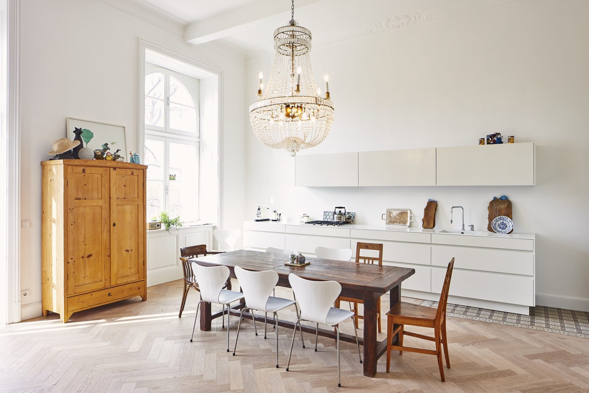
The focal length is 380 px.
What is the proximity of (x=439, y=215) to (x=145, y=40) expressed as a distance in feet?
15.3

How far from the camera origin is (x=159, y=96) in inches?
233

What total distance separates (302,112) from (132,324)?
2.77 m

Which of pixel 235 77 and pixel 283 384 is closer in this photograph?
pixel 283 384

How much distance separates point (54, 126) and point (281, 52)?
2.69 meters

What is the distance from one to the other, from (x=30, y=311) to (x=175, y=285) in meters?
1.86

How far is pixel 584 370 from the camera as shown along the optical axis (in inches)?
116

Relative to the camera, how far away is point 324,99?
3.44 meters

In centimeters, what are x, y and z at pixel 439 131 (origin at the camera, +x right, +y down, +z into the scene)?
(197, -88, 521)

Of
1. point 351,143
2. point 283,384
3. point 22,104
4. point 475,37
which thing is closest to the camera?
point 283,384

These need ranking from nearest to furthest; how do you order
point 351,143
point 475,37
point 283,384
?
1. point 283,384
2. point 475,37
3. point 351,143

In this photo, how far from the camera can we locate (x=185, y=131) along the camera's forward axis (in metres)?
6.35

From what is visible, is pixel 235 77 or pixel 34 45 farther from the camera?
pixel 235 77

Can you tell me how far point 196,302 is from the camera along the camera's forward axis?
15.4 ft

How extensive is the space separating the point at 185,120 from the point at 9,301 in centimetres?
357

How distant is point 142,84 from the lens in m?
5.21

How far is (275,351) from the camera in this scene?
3332 mm

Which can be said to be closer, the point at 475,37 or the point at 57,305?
the point at 57,305

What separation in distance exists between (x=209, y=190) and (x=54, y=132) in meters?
2.67

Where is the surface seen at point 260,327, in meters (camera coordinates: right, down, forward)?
(-0.35, 1.34, 3.93)

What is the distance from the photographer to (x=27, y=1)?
13.1 feet

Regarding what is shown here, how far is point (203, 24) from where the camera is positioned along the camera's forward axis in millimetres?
5539

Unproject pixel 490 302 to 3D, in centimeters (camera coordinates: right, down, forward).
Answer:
(229, 124, 447)
